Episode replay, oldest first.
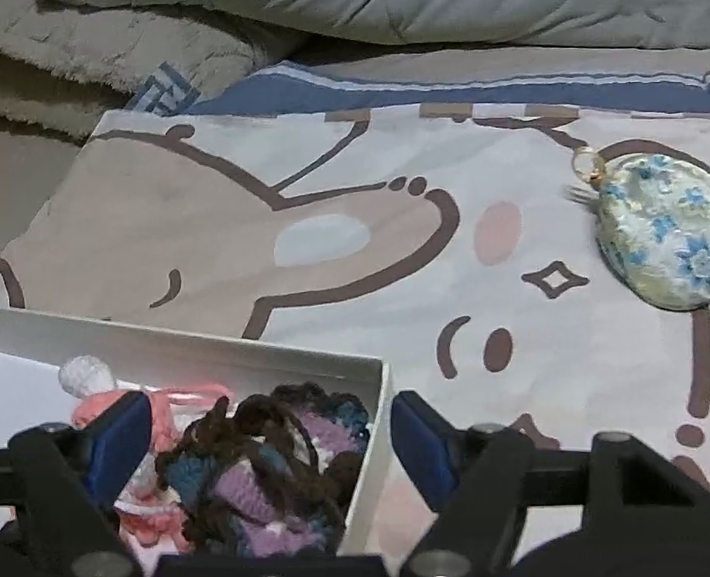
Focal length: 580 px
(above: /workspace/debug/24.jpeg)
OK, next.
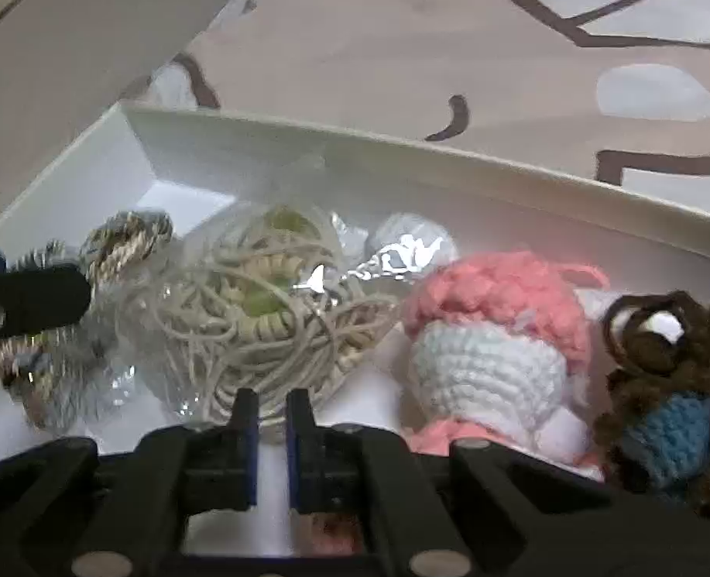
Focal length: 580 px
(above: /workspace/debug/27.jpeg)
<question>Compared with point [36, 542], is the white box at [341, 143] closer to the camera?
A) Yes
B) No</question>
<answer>B) No</answer>
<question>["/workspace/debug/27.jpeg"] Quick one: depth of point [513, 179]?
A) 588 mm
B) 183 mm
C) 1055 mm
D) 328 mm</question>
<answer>B) 183 mm</answer>
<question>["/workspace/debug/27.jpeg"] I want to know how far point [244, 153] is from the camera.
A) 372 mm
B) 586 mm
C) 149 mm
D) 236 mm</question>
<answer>D) 236 mm</answer>
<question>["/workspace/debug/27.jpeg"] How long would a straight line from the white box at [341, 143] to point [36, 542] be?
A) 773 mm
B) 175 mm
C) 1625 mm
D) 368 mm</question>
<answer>B) 175 mm</answer>
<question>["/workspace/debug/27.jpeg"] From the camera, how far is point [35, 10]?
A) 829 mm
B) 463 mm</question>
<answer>B) 463 mm</answer>
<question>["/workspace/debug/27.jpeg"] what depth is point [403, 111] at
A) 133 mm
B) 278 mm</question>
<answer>B) 278 mm</answer>
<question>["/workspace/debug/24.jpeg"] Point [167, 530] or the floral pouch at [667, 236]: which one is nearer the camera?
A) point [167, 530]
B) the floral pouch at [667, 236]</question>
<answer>A) point [167, 530]</answer>
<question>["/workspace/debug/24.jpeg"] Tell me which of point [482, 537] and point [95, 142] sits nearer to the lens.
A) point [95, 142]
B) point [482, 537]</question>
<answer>B) point [482, 537]</answer>
